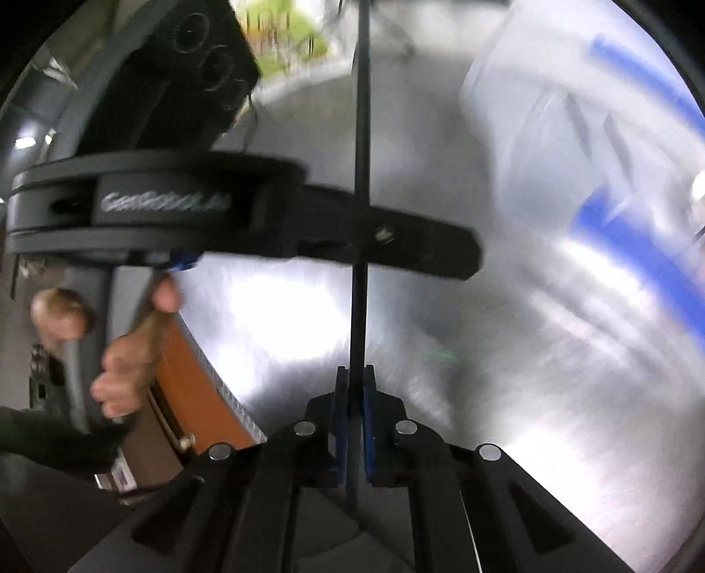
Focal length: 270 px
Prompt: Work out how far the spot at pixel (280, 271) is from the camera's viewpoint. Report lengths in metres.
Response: Roughly 0.31 metres.

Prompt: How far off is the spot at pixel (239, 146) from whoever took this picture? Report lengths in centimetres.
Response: Roughly 42 centimetres.

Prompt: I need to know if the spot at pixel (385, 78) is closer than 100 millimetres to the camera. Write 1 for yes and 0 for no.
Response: 0

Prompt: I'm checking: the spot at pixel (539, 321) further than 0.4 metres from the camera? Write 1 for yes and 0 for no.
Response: 0

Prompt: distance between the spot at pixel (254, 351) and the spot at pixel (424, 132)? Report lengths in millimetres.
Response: Roughly 341 millimetres.

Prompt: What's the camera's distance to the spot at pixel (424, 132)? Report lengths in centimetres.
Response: Roughly 27 centimetres.

